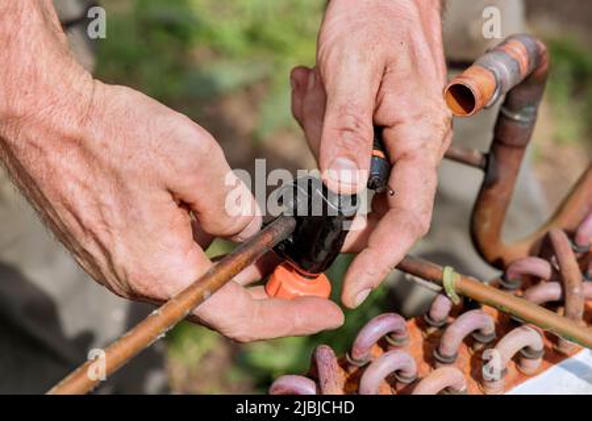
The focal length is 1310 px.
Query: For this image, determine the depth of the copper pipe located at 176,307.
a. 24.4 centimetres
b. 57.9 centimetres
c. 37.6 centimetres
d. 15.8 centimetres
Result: b. 57.9 centimetres
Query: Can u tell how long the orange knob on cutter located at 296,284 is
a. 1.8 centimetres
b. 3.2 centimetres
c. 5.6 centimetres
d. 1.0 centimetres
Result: b. 3.2 centimetres
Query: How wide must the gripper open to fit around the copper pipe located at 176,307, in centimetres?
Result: 1.0 centimetres
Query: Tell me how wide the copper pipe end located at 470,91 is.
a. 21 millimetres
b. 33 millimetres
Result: a. 21 millimetres
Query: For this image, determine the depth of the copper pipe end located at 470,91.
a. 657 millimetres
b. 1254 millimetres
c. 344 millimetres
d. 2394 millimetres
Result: a. 657 millimetres
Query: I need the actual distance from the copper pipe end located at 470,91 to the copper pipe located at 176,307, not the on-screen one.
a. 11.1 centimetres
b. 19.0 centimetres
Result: b. 19.0 centimetres
